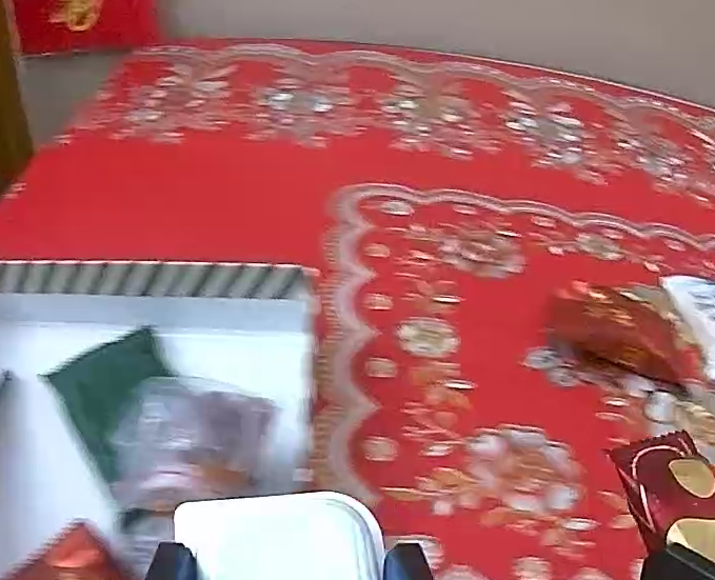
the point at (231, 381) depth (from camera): 10.4 in
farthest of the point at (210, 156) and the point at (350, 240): the point at (210, 156)
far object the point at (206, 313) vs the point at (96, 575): the point at (206, 313)
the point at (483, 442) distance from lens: 10.1 in
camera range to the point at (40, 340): 10.6 in
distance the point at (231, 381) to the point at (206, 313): 1.4 in
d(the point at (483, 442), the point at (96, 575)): 6.2 in
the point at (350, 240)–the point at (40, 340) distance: 6.8 in
